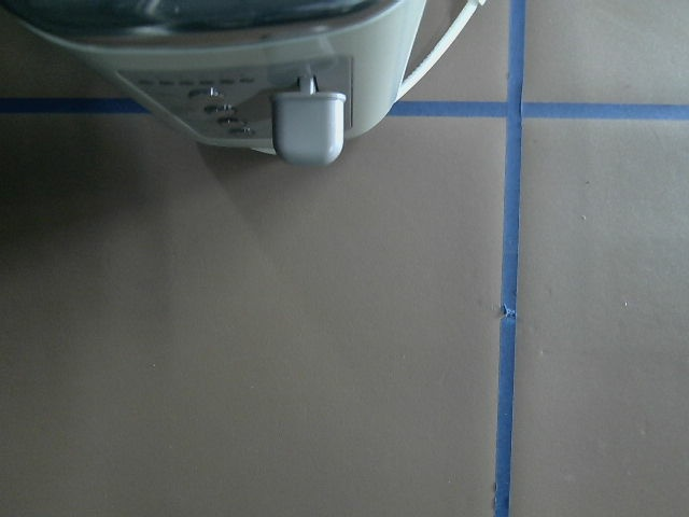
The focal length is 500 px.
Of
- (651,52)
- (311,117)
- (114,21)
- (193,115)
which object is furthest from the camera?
(651,52)

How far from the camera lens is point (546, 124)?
0.33 m

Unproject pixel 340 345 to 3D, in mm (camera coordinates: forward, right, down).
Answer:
(336, -3, 56)

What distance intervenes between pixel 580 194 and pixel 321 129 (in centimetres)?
21.5

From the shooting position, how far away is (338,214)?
1.091ft

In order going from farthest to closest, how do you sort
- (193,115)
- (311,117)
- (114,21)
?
(193,115), (311,117), (114,21)

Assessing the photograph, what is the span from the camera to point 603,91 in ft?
1.07

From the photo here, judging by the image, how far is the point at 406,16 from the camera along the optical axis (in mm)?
169

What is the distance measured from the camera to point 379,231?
332 millimetres

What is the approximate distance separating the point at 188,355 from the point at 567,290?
257 mm

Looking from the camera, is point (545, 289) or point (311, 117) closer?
point (311, 117)

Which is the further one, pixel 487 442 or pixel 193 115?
pixel 487 442

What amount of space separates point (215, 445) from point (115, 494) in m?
0.08

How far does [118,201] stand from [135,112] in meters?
0.06

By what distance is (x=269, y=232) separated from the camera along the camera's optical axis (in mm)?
334

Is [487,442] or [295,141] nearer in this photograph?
[295,141]

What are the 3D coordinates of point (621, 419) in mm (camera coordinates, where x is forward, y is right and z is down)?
(334, 185, 106)

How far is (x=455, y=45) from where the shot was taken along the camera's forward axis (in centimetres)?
32.6

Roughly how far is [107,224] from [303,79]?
21.1cm

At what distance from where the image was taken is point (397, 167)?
1.083 ft

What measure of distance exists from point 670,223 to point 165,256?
1.099ft

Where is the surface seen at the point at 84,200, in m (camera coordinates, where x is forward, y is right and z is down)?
(0.335, -0.175, -0.041)

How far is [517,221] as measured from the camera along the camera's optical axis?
33.0 cm
